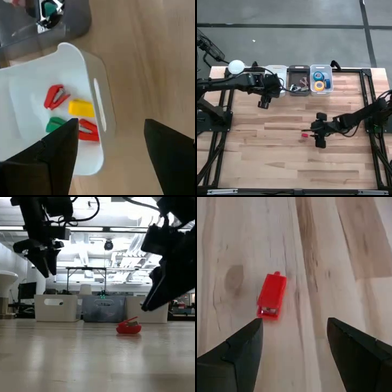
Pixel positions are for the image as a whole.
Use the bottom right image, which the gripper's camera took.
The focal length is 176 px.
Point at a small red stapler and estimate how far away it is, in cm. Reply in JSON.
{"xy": [271, 297], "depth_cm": 13.0}
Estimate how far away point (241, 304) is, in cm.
15.1
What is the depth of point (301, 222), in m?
0.18
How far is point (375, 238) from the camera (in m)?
0.17
